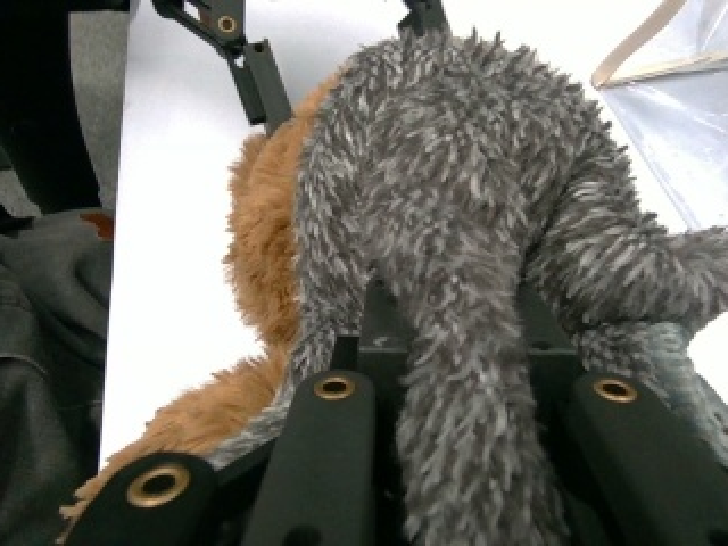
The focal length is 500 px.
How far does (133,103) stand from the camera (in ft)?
1.047

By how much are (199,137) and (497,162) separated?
25.3 centimetres

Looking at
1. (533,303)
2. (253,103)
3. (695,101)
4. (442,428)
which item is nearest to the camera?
(442,428)

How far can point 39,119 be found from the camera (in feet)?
1.417

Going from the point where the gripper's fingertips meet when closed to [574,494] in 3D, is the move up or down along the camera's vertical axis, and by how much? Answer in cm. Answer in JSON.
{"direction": "down", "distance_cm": 2.4}

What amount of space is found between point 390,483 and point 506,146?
6.4 cm

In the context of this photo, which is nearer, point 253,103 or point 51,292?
point 253,103

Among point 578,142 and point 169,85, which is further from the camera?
point 169,85

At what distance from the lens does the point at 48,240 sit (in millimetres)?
350

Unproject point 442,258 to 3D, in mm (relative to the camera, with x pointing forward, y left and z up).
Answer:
(81, -13, 2)

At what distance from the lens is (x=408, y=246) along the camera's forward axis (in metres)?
0.085

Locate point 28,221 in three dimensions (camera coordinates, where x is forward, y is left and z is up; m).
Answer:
(0.386, 0.251, 0.038)

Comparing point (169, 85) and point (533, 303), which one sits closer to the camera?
point (533, 303)

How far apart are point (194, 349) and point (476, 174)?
183 mm

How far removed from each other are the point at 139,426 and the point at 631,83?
1.164 feet

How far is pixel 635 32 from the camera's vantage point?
277 millimetres

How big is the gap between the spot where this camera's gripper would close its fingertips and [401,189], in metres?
0.031

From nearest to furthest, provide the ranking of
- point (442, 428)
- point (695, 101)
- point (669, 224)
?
1. point (442, 428)
2. point (669, 224)
3. point (695, 101)

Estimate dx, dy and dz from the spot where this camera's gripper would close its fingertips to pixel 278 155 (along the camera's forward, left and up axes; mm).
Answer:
(59, 45, 47)

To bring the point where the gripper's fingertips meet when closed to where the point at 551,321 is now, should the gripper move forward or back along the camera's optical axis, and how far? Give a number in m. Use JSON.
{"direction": "back", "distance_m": 0.029}

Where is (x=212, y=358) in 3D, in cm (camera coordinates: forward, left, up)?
(23.1, 6.9, -3.9)

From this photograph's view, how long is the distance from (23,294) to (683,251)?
346 millimetres

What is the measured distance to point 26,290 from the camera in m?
0.326

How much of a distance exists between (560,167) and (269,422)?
0.075 m

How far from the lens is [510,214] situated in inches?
3.52

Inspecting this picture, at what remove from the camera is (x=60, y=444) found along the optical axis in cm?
28.5

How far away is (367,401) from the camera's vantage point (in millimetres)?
68
